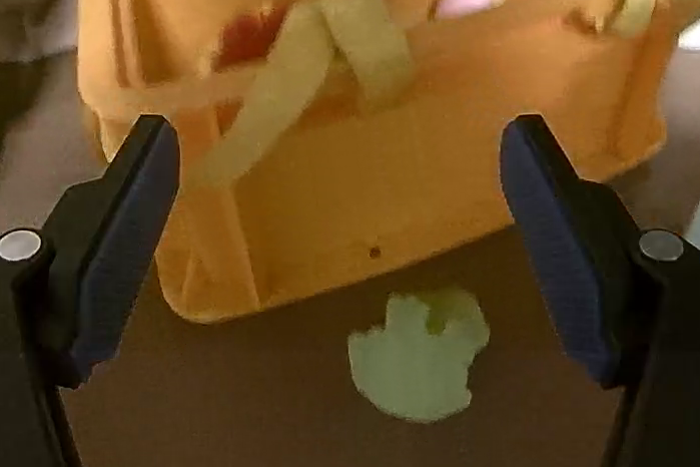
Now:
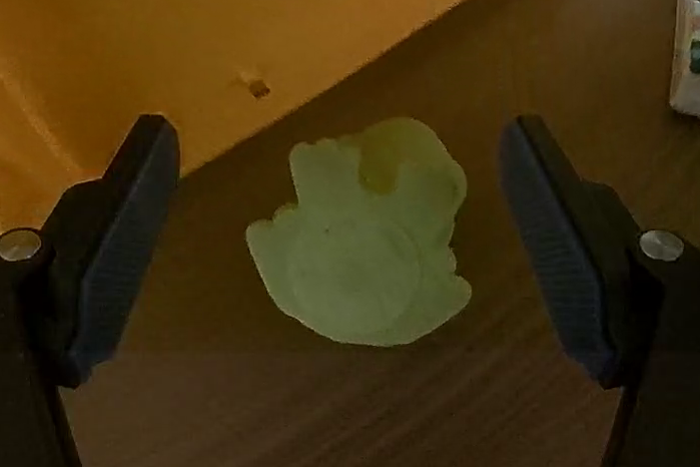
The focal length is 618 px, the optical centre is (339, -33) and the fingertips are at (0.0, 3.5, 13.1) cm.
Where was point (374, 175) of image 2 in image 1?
[434, 322]
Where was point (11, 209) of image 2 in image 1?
[193, 297]
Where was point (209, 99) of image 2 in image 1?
[342, 253]
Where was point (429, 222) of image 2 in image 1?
[460, 354]
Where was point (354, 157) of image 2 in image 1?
[425, 310]
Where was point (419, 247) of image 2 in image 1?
[452, 367]
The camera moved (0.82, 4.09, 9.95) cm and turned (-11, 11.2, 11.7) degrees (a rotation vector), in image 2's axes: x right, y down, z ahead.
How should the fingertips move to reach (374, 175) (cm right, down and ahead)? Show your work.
In image 1: (434, 322)
Lens distortion: too large to triangulate
Depth by eye ~ 14.2 cm
Right of the camera ~ 0.8 cm
Down from the camera ~ 5.0 cm
Offset = (right, down, depth) - fingertips = (0.8, 5.0, 14.2) - (0.0, 3.5, 13.1) = (0.8, 1.5, 1.1) cm
Between the fingers? maybe
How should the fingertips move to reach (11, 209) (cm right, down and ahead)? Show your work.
In image 1: (193, 297)
Lens distortion: too large to triangulate
Depth by eye ~ 14.9 cm
Right of the camera ~ -9.4 cm
Down from the camera ~ 6.9 cm
Offset = (right, down, depth) - fingertips = (-9.4, 6.9, 14.9) - (0.0, 3.5, 13.1) = (-9.4, 3.4, 1.8) cm
Between the fingers? no
